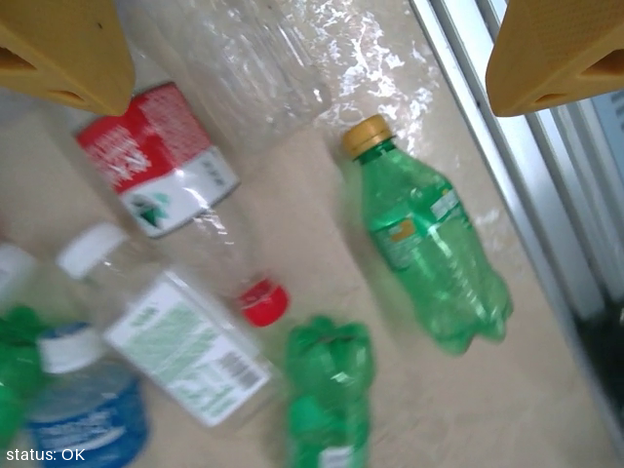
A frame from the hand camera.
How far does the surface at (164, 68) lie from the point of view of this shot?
24.7 cm
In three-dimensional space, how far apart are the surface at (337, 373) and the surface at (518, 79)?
20.4 cm
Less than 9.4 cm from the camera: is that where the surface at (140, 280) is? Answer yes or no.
No
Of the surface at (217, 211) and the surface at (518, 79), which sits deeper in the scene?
The surface at (217, 211)
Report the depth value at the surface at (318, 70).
25.8 cm
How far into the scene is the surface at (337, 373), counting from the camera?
24.3 cm
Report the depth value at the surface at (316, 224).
27.7 cm
